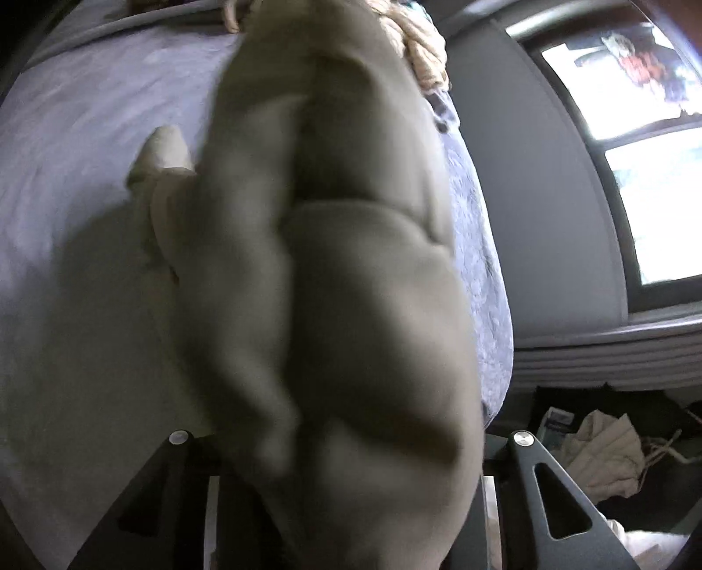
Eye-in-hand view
Q: Guess how far the surface at column 150, row 365 is from the lens. Report lengths in mm. Just the number.
A: 184
Q: Guess how far the surface at column 157, row 386 is from the lens. Report lengths in mm. Just the number.
A: 184
Q: Guess how far the surface at column 551, row 261 is from the lens. Report lengths in mm. Just the number.
A: 863
